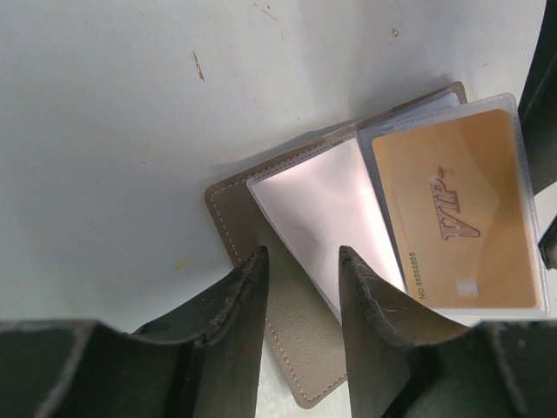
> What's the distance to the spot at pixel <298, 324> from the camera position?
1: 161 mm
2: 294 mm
1
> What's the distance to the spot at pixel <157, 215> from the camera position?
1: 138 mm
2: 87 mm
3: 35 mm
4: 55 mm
1
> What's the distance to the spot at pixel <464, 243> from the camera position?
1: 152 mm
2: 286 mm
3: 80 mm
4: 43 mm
1
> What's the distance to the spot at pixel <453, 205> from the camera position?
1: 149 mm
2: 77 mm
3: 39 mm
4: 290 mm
1
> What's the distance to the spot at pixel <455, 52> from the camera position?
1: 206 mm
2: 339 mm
1
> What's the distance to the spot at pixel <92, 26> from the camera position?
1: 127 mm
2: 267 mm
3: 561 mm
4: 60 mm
1
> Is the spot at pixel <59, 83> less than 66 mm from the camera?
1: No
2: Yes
1
